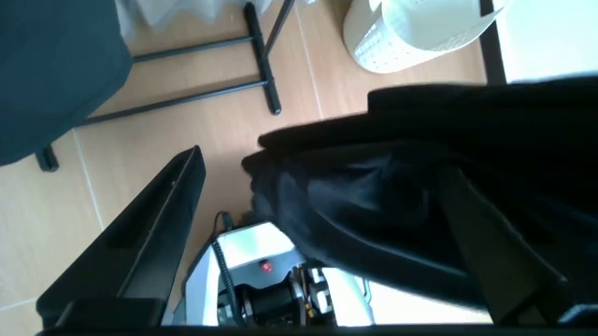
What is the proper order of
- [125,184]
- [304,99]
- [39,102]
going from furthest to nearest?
1. [304,99]
2. [125,184]
3. [39,102]

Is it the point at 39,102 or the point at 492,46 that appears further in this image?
the point at 492,46

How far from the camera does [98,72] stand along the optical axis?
0.388m

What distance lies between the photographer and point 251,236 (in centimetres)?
86.2

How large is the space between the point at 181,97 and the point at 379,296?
109.6 cm

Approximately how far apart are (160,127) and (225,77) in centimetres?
29.0

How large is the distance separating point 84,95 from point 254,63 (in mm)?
815

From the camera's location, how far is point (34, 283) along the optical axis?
3.118 ft

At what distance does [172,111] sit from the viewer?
3.478 feet

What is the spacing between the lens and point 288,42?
3.816 ft

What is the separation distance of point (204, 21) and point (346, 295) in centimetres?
105.1

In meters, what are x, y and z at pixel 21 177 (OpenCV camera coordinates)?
(-0.865, 0.028, 0.944)

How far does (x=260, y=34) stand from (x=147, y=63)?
0.408 m

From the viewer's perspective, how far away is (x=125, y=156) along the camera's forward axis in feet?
3.351

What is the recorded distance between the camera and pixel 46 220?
3.151 ft

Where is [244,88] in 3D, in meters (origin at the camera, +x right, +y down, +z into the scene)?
(-0.190, -0.296, 1.112)

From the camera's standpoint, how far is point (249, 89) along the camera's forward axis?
3.699ft

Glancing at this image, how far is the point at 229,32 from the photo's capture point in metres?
1.106

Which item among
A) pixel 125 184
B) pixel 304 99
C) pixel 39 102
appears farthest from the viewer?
pixel 304 99

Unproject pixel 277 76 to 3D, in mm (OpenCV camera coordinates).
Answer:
(-70, -353, 1154)

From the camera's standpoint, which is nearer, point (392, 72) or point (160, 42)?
point (160, 42)

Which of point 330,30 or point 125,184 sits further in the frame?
point 330,30

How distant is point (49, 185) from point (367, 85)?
1192 mm
